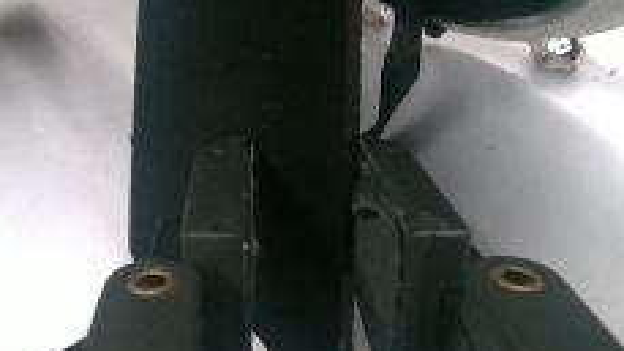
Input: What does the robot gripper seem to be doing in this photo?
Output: gripping a dark, flat object
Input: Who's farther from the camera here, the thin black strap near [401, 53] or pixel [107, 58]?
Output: Pixel [107, 58].
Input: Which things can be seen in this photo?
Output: gripper fingers, dark flat object, black strap, shiny silvery object, pale surface
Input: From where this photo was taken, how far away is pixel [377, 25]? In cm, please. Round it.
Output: 19 centimeters.
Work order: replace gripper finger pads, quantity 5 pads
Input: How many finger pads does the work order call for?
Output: 5 pads
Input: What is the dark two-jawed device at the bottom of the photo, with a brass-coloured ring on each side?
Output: gripper
